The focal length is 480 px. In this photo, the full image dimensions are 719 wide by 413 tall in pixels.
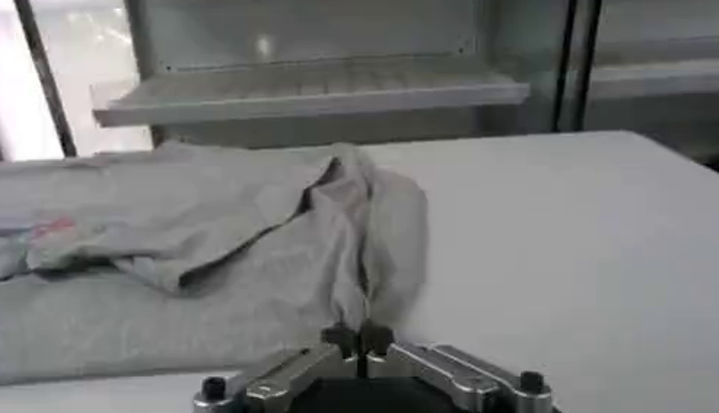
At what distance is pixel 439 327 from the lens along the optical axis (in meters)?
0.232

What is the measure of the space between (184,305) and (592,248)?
0.239 metres

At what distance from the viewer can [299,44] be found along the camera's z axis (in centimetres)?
131.2

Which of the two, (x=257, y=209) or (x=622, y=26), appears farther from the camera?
(x=622, y=26)

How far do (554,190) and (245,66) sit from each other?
1093mm

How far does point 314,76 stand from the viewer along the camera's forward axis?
3.794 feet

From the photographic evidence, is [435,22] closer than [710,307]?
No

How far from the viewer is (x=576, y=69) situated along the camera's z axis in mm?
905

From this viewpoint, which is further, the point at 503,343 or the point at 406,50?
the point at 406,50

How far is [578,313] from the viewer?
23.8 cm

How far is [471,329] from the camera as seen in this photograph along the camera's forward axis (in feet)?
0.756

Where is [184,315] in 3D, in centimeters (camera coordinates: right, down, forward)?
(-9.0, 5.6, 24.3)

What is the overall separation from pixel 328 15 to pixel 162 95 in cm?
48.6

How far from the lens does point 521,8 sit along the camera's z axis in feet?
3.546

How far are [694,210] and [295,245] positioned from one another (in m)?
0.271

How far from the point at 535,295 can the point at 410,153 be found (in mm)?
236

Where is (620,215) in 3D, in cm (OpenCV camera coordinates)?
(17.7, 0.6, 33.3)

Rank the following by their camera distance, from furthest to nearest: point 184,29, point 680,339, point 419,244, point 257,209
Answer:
point 184,29
point 257,209
point 419,244
point 680,339

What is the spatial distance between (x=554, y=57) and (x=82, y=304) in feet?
3.008

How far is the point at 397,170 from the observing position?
0.428m

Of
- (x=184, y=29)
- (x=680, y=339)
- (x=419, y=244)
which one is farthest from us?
(x=184, y=29)

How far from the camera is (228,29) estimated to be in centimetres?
128.8

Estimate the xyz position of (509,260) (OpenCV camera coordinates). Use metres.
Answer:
(0.088, 0.032, 0.285)
